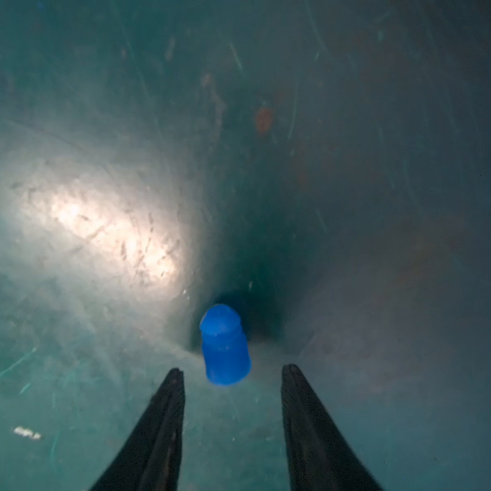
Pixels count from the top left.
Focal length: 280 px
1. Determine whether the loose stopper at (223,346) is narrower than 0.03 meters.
Yes
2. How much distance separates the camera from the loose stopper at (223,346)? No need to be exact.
Approximately 0.09 meters
